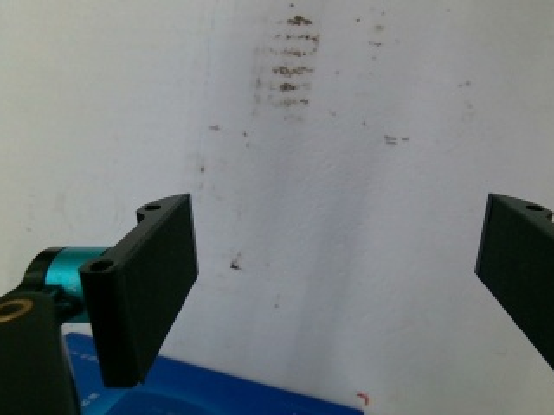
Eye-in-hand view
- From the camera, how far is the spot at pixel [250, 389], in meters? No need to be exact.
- Roughly 0.28 meters
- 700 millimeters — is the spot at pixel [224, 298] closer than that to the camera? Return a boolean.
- True
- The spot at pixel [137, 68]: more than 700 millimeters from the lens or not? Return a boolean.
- False
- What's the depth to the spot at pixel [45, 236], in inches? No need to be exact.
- Roughly 13 inches
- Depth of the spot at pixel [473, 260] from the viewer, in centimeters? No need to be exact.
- Roughly 24 centimeters
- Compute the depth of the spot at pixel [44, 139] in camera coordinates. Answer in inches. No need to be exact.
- Roughly 12 inches
